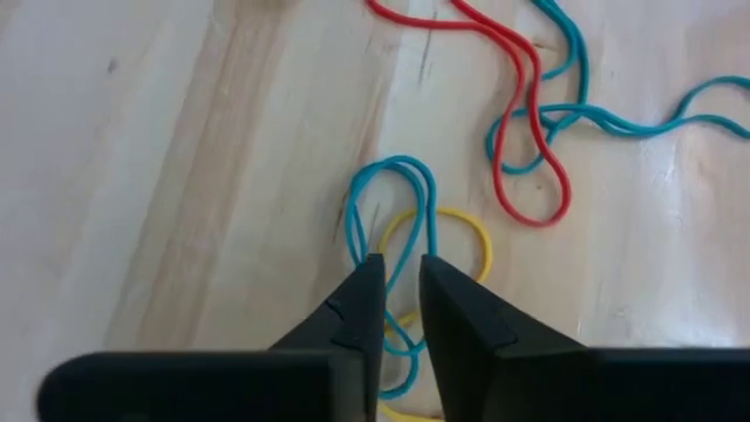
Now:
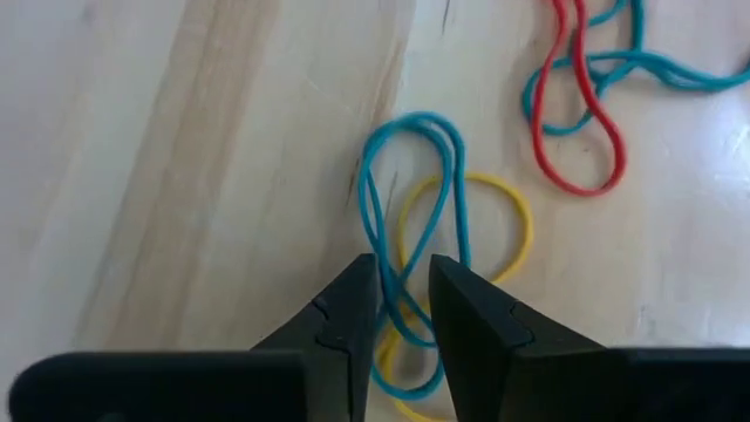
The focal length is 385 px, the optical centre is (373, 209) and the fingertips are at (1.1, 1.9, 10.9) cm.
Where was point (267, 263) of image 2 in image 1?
[269, 282]
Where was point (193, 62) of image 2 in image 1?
[205, 108]
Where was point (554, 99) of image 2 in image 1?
[513, 142]
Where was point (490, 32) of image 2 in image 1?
[460, 84]
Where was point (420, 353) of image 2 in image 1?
[395, 359]
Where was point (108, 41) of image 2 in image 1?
[129, 89]
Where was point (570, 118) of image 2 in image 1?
[525, 159]
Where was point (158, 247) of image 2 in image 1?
[174, 271]
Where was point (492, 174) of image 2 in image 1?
[460, 208]
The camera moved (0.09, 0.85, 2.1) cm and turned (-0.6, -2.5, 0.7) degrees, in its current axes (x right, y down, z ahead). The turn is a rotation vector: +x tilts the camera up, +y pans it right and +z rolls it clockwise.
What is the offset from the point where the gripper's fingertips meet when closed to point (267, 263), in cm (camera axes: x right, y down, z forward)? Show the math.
In image 1: (269, 282)
Lens distortion: small
With the camera's turn undone = (269, 282) rotated by (0.6, 2.5, -0.7) degrees = (288, 278)
Shift in x = 288 − 267 = 21 px
Pixels from centre = 288 − 373 = -85 px
Depth = (focal length × move right − pixels from centre × move ahead) ÷ shift = (385 × 0.09 − (-85) × 2.1) ÷ 21 = (34.65 − (-178.5)) ÷ 21 = 213.15 ÷ 21 = 10.2 cm
Right of the camera = (x − centre x) × depth ÷ focal length = (267 − 373) × 10.2 ÷ 385 = -2.8 cm
Down from the camera = (y − centre y) × depth ÷ focal length = (263 − 209) × 10.2 ÷ 385 = 1.4 cm
Offset = (right, down, depth) − fingertips = (-2.8, 1.4, 10.2) − (1.1, 1.9, 10.9) = (-3.9, -0.5, -0.7) cm
Would closing now pinch that exact spot? maybe
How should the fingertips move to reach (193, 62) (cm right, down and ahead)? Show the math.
In image 1: (205, 108)
Lens distortion: small
With the camera's turn undone = (205, 108) rotated by (0.6, 2.5, -0.7) degrees = (223, 107)
Shift in y = 107 − 62 = 45 px
Pixels from centre = 107 − 209 = -102 px
Depth = (focal length × move down − pixels from centre × move ahead) ÷ shift = (385 × 0.85 − (-102) × 2.1) ÷ 45 = (327.25 − (-214.2)) ÷ 45 = 541.45 ÷ 45 = 12.0 cm
Right of the camera = (x − centre x) × depth ÷ focal length = (193 − 373) × 12.0 ÷ 385 = -5.6 cm
Down from the camera = (y − centre y) × depth ÷ focal length = (62 − 209) × 12.0 ÷ 385 = -4.6 cm
Offset = (right, down, depth) − fingertips = (-5.6, -4.6, 12.0) − (1.1, 1.9, 10.9) = (-6.7, -6.5, 1.1) cm
Would closing now pinch that exact spot? no
